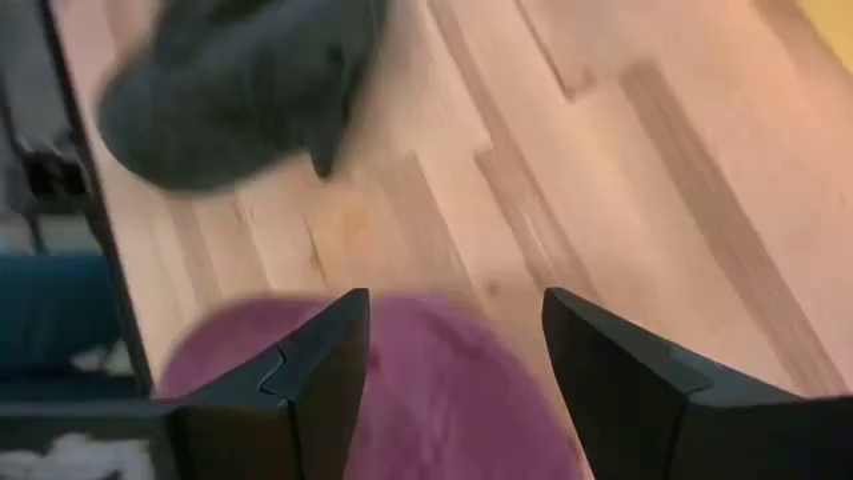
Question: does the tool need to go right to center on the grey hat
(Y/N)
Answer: N

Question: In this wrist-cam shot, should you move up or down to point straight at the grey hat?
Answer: Up

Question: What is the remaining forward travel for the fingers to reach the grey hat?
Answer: ~17.0 cm

